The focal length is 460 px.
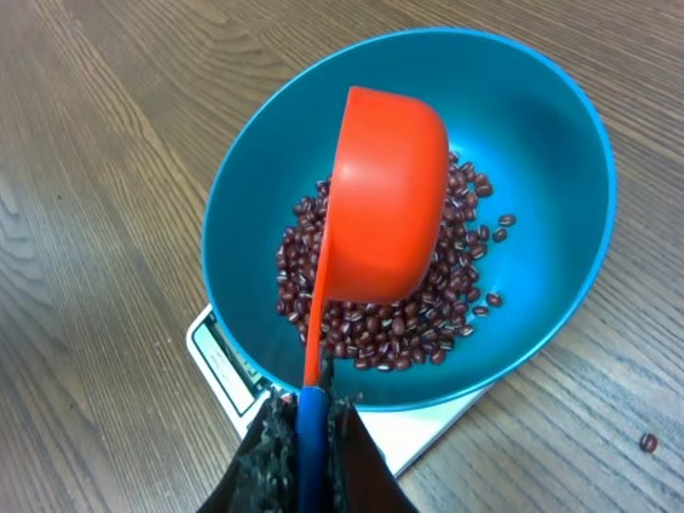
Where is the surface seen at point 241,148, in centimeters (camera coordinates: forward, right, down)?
(22.8, -5.0, -5.3)

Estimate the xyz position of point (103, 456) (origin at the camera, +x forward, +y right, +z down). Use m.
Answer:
(0.308, -0.163, 0.137)

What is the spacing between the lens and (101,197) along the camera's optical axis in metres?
0.407

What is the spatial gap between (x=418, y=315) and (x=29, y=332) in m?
0.342

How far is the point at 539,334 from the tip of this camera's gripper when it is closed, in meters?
0.097

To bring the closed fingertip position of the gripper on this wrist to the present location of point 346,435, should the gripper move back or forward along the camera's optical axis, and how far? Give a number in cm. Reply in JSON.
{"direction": "back", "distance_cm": 2.0}

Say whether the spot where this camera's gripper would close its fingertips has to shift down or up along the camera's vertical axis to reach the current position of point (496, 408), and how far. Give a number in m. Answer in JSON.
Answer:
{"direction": "down", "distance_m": 0.042}

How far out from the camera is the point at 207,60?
0.425 m

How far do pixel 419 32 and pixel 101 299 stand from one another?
30.5 cm

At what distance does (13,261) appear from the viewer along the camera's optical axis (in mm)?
421

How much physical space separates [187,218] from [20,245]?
0.647ft

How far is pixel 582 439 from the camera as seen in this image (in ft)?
0.720

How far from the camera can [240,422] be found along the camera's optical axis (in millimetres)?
266

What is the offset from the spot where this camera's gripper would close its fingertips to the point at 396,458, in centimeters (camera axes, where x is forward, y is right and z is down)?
(13.0, 3.1, 6.3)

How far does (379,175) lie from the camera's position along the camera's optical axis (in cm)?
12.8

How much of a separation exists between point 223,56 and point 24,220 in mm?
251

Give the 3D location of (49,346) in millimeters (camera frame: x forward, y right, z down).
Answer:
(364, -238, 73)

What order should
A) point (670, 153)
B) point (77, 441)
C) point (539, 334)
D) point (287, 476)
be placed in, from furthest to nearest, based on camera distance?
point (77, 441)
point (670, 153)
point (539, 334)
point (287, 476)

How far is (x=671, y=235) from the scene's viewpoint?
9.38 inches

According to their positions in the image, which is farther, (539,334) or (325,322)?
(325,322)

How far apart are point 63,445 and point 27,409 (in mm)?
53

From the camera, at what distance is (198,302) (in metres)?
0.325

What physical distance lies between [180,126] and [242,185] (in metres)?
0.211

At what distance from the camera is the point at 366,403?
0.163m

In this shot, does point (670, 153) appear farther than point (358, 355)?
Yes

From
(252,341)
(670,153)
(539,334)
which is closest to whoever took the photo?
(539,334)

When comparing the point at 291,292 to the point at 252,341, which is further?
the point at 291,292
